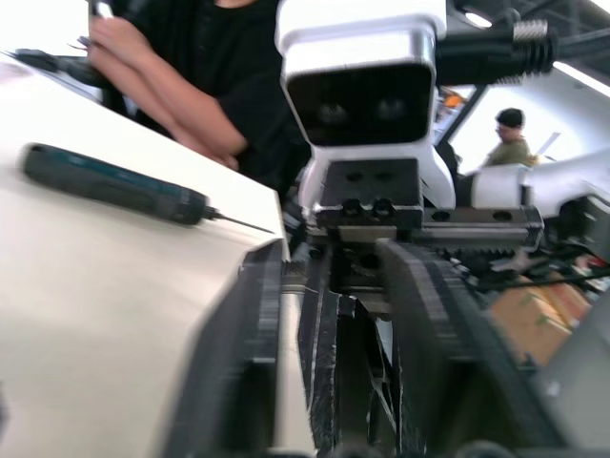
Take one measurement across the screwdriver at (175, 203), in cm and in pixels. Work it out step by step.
Physical size ≈ 28.6 cm
Edges: (24, 158), (273, 233)
Size in pixels = √((273 − 24)² + (233 − 158)²) = 260 px
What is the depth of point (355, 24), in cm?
9.7
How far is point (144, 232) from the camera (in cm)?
37.5
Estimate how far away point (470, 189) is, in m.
0.315
